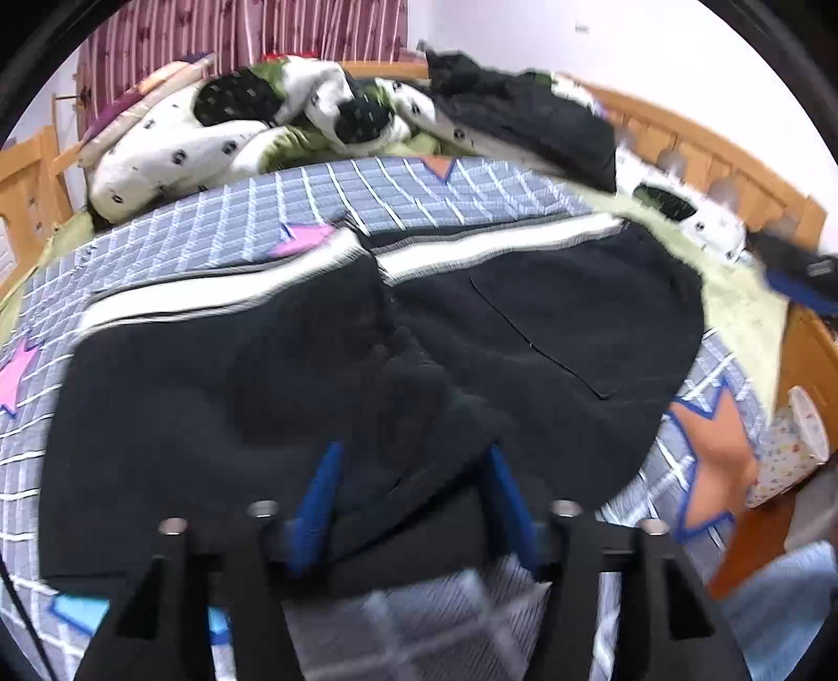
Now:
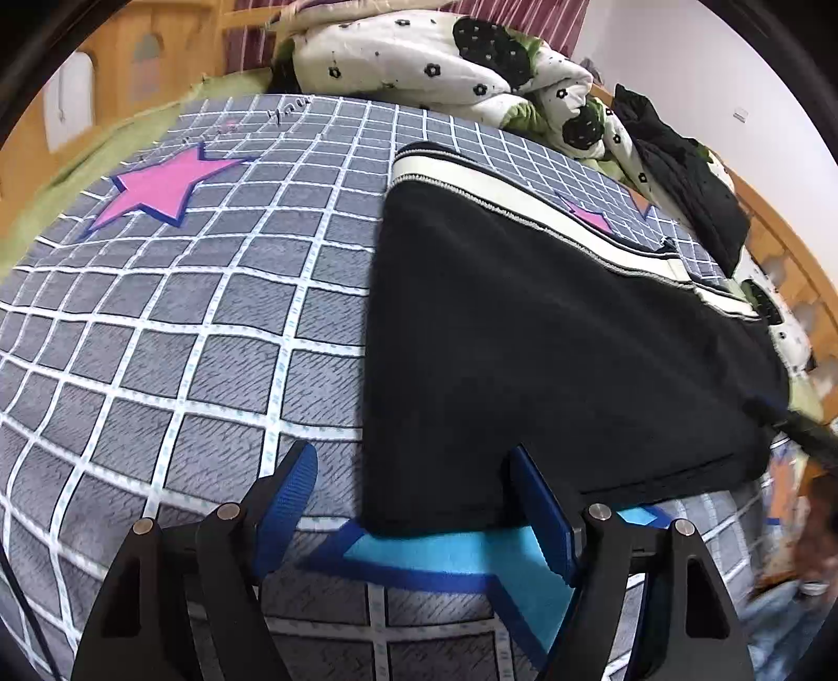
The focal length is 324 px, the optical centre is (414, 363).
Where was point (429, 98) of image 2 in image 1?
[195, 179]
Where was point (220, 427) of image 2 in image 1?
[25, 545]
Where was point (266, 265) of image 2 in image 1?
[35, 444]
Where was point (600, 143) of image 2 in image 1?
[397, 123]
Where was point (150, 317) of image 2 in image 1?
[7, 491]
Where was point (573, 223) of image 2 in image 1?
[198, 291]
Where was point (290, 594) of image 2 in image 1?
on the gripper
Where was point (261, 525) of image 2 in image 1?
on the gripper
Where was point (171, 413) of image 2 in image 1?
out of view
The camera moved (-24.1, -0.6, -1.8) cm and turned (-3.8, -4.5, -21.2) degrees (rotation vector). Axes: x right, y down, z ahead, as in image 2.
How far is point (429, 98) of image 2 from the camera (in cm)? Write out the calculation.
Same point in image 1: (195, 179)
Lens distortion: too large to triangulate
Estimated depth: about 42.8 cm
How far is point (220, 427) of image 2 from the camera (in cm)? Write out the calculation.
Same point in image 1: (25, 545)
Lens distortion: too large to triangulate
Estimated depth: about 10.5 cm
